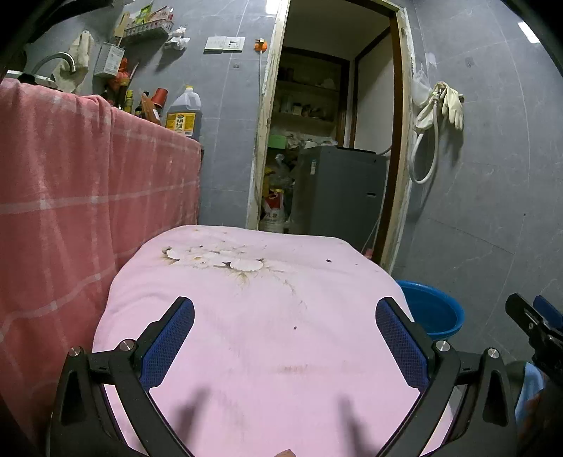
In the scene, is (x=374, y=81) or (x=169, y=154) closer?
(x=169, y=154)

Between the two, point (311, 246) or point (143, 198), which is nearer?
point (143, 198)

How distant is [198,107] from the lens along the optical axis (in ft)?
2.219

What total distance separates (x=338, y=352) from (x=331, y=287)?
11.8 cm

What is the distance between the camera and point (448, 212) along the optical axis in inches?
29.58

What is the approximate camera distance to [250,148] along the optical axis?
80.6 centimetres

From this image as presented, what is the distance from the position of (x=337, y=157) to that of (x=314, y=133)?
3.255ft

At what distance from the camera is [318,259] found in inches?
15.68

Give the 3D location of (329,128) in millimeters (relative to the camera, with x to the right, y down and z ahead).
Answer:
(487, -1117, 1998)

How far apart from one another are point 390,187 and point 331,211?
0.404 m

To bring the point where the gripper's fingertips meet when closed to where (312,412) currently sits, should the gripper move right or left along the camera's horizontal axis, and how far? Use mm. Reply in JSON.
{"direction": "right", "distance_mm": 22}

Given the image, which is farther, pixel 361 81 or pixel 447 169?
pixel 361 81

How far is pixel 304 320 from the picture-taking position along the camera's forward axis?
8.64 inches

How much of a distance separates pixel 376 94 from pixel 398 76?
0.603 m

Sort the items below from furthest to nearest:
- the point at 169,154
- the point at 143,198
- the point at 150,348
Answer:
the point at 169,154, the point at 143,198, the point at 150,348

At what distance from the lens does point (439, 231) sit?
0.807m

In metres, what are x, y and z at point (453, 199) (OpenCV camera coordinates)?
(0.751, -0.164, 0.718)

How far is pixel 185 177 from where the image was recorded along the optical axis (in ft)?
1.930

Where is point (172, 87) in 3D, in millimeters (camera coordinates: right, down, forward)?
(-470, -635, 665)

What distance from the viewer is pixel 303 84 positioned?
1.795 metres

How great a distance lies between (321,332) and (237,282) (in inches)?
4.88

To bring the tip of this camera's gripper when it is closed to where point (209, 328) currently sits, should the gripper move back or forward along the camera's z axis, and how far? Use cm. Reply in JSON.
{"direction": "forward", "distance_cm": 6.4}

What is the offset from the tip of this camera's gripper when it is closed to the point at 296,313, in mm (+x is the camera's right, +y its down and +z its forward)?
(15, 51, 99)

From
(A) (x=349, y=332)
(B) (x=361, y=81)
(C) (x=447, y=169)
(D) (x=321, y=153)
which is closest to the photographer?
(A) (x=349, y=332)

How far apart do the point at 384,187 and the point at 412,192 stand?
16.13 inches

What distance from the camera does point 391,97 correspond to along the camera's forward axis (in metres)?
1.162

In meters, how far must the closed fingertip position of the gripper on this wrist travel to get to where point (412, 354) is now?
0.085
